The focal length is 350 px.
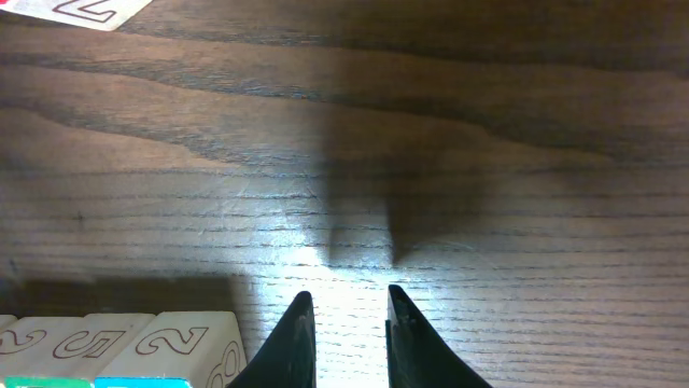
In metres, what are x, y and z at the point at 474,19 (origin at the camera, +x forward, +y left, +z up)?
(0.087, -0.033, 0.043)

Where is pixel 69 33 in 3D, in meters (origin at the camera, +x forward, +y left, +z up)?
(0.101, 0.080, 0.046)

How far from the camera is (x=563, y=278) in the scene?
0.102 meters

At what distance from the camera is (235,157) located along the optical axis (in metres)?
0.105

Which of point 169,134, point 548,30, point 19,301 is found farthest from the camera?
point 19,301

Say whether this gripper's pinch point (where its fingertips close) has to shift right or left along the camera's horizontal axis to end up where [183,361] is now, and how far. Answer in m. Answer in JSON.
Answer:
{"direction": "left", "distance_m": 0.045}

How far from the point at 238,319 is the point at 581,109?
0.122m

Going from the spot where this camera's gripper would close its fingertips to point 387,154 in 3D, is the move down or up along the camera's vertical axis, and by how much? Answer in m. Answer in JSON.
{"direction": "up", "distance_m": 0.046}

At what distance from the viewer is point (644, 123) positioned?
0.088m

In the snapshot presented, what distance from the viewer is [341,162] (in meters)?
0.101

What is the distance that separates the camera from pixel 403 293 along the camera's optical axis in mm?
90

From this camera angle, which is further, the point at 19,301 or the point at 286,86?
the point at 19,301

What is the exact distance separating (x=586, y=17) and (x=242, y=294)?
0.411ft

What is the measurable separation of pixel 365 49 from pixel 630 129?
72mm

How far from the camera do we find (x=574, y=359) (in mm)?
109

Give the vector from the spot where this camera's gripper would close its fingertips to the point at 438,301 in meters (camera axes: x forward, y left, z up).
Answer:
(0.015, -0.031, 0.001)

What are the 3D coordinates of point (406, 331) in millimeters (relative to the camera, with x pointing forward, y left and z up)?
(70, -13, -28)

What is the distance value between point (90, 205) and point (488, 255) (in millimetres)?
130

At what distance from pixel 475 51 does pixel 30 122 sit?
13.7 cm

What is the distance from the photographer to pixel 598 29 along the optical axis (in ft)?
0.276

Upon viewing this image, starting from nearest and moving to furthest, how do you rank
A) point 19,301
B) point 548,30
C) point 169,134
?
1. point 548,30
2. point 169,134
3. point 19,301

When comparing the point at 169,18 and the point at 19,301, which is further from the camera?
the point at 19,301

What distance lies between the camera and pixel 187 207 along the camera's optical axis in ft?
0.367

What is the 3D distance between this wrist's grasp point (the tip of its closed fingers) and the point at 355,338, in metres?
0.027

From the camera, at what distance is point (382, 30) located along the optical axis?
0.297ft

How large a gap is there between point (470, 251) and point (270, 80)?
76 millimetres

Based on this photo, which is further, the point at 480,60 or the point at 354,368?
the point at 354,368
